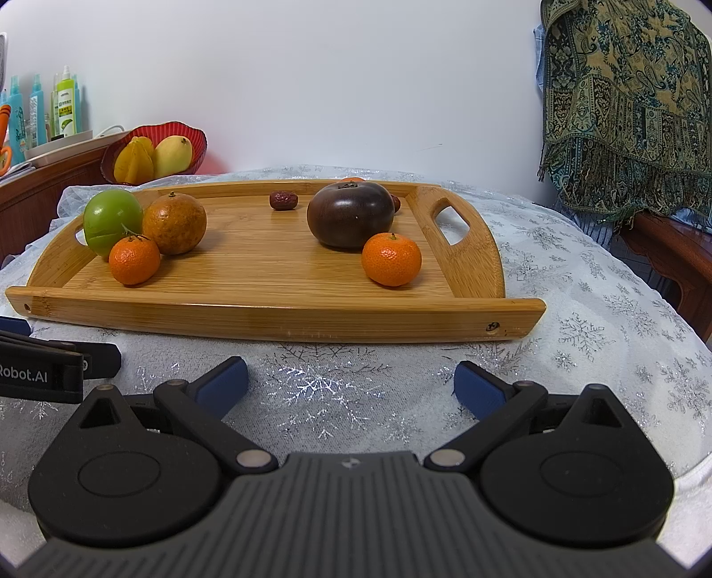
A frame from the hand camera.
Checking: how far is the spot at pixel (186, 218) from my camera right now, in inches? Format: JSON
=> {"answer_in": 8.8}
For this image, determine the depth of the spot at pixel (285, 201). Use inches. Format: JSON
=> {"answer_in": 12.7}
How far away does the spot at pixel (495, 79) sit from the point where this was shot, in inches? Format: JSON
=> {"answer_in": 21.9}
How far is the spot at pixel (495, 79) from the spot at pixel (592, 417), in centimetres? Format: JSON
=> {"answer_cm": 71.7}
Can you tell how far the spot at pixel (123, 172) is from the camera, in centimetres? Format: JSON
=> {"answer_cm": 45.0}
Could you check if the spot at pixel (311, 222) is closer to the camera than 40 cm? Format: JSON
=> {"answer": true}
